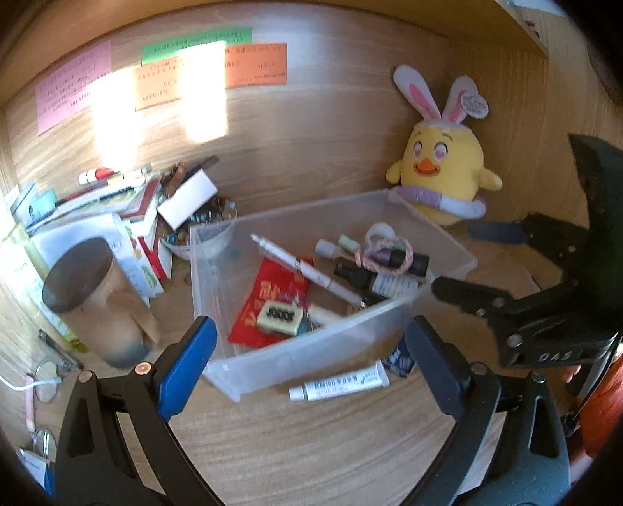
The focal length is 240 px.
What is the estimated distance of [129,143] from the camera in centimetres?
22.7

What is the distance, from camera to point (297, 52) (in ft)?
0.79

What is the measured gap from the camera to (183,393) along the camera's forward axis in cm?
6.8

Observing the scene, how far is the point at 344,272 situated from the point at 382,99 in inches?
11.73

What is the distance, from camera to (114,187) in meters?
0.18

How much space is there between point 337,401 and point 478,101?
1.552ft

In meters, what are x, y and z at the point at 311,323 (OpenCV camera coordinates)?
(0.000, 0.066, 0.212)

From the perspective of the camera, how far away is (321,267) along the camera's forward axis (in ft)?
0.97

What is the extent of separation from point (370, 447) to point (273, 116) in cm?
39.1

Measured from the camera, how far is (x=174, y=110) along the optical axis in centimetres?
23.2

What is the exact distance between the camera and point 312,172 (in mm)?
371

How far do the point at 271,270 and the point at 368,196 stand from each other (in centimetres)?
15.5

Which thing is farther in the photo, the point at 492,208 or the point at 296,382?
the point at 492,208

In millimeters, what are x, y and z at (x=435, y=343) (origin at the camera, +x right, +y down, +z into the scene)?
(49, 36, 80)

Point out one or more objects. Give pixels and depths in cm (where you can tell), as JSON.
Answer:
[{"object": "brown lidded canister", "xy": [94, 304]}, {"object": "mahjong-tile eraser", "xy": [278, 317], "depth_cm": 18.9}, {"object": "white ointment tube", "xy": [339, 385], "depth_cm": 17.3}, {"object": "dark dropper bottle", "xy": [374, 282], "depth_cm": 22.7}, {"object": "pink braided hair tie", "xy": [384, 257]}, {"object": "clear plastic bin", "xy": [393, 327]}]

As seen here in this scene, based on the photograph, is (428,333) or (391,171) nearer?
(428,333)

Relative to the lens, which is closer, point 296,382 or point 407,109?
point 296,382

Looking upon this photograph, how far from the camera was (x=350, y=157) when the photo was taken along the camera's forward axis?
380 mm
